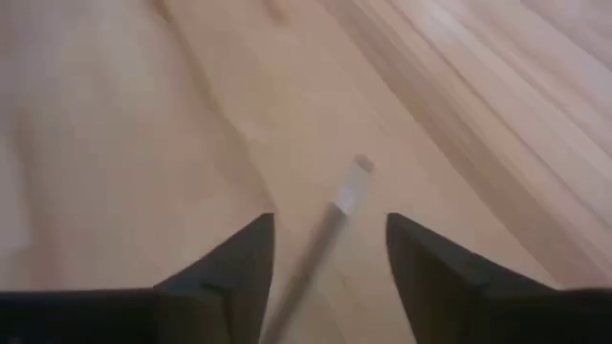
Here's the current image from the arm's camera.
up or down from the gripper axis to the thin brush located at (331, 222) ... down
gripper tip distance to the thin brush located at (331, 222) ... 8 centimetres
